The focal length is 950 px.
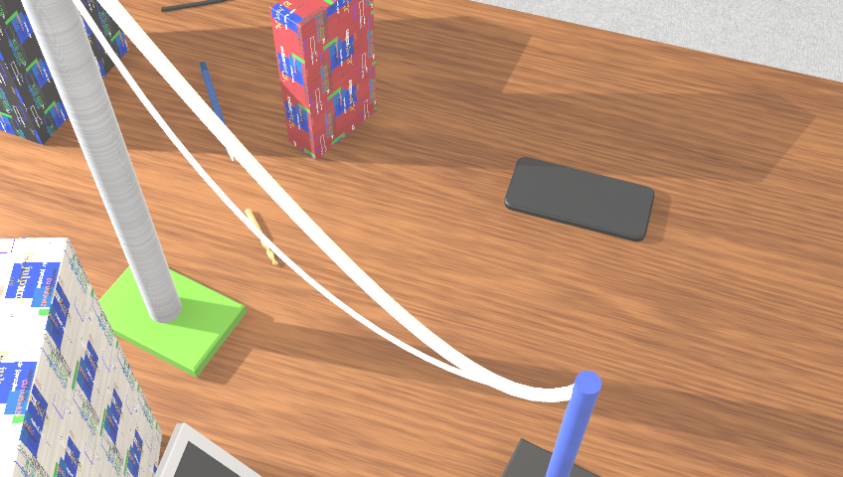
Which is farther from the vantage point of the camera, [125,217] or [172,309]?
[172,309]

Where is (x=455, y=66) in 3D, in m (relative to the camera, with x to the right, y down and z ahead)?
(0.038, -0.192, 1.062)

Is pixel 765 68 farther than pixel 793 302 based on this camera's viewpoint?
Yes

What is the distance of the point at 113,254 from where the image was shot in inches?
35.58

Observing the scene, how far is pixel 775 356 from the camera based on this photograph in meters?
0.850

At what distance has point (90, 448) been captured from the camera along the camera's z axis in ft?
1.999

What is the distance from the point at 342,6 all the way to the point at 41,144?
14.14 inches

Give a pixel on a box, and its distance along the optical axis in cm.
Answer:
(324,69), 89.8 cm

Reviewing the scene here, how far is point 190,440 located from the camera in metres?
0.628

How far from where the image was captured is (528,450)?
2.550 feet

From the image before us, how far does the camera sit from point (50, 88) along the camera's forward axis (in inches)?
37.91

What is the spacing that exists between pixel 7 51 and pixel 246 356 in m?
0.364

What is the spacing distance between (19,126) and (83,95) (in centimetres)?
40.5

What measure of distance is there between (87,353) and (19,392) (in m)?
0.096

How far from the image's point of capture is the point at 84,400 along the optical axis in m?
0.599

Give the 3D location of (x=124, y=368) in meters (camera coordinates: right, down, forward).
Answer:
(-0.214, 0.094, 0.688)

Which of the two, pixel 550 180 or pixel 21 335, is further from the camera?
pixel 550 180

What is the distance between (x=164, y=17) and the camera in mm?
1102
